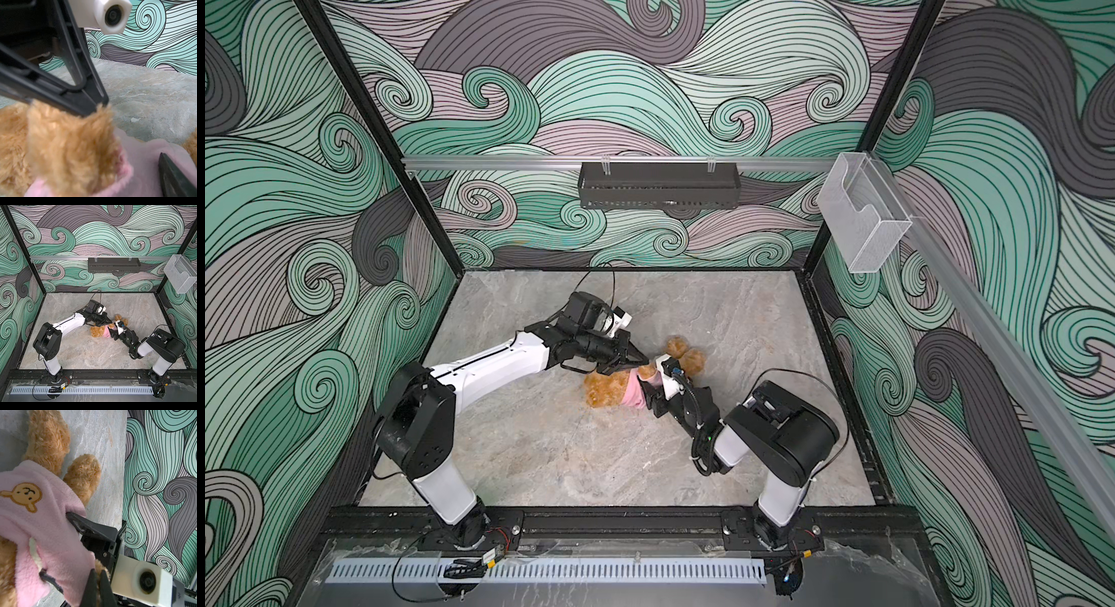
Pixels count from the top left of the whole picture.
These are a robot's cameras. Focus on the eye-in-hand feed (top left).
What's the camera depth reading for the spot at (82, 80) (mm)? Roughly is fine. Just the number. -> 56
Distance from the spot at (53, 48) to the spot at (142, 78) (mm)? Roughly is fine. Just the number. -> 386
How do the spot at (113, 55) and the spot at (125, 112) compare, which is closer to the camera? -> spot at (125, 112)
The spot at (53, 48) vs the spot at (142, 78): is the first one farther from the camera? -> nope
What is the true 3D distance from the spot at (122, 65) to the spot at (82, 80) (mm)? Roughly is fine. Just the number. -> 543
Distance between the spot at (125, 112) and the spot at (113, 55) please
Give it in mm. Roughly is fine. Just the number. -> 474
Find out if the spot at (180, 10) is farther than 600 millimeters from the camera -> nope
